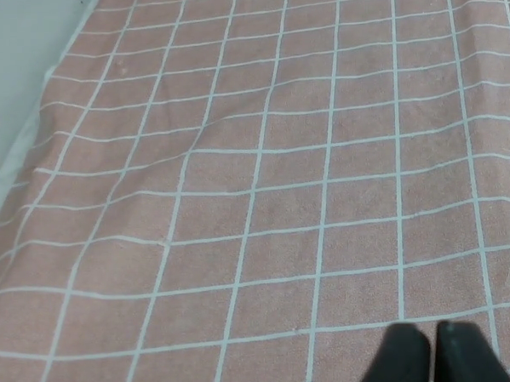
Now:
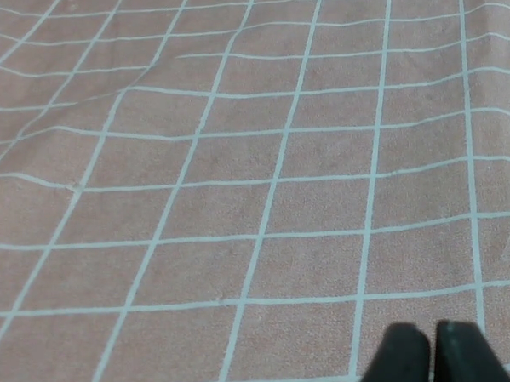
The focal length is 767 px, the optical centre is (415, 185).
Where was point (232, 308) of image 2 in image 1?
[305, 336]
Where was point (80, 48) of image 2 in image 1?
[139, 111]
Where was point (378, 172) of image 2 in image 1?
[403, 214]
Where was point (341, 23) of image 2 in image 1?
[357, 75]
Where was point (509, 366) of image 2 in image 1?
out of view
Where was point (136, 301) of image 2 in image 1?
[232, 335]
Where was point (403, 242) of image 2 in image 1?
[429, 274]
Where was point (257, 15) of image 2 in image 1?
[284, 71]
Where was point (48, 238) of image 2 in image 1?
[152, 287]
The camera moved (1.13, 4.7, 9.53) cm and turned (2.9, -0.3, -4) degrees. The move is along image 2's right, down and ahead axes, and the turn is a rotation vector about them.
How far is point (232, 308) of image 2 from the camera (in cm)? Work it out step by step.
Same point in image 1: (305, 336)
Lens distortion: small
Without the rotation = (305, 336) rotated by (-2.9, 0.3, 4) degrees = (296, 369)
Disparity in x = 296 - 232 = 64 px
Pixels from centre = 296 - 415 = -119 px
Depth = (focal length × move right - pixels from centre × move ahead) / disparity = (767 × 1.13 - (-119) × 9.53) / 64 = (866.71 - (-1134.07)) / 64 = 2000.78 / 64 = 31.3 cm
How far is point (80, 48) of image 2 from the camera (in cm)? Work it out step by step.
Same point in image 1: (139, 111)
Lens distortion: small
Without the rotation = (139, 111) rotated by (-2.9, 0.3, 4) degrees = (149, 131)
Disparity in y = 131 - 48 = 83 px
Pixels from centre = 131 - 185 = -54 px
Depth = (focal length × move down - pixels from centre × move ahead) / disparity = (767 × 4.7 - (-54) × 9.53) / 83 = (3604.9 - (-514.62)) / 83 = 4119.52 / 83 = 49.6 cm
